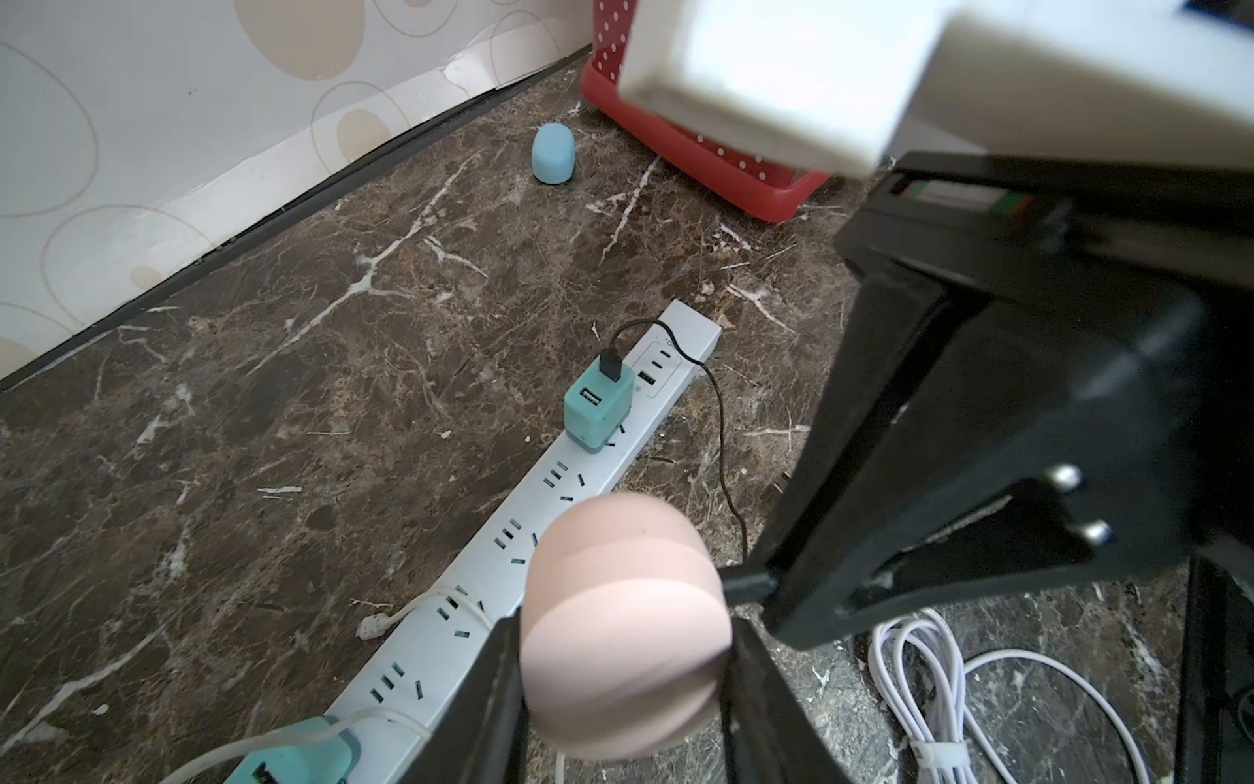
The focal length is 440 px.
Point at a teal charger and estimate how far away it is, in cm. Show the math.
Location: (598, 398)
Endpoints: (571, 437), (623, 368)
Apparent size = sqrt((623 - 571)**2 + (437 - 368)**2) = 86 px
Real size ~ 5.0 cm
Depth = focal length * real size / apparent size = 440 * 5.0 / 86 = 25.6 cm
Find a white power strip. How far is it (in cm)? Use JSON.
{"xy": [411, 676], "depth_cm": 21.7}
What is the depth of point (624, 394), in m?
0.251
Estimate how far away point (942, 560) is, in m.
0.101
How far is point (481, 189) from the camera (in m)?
0.423
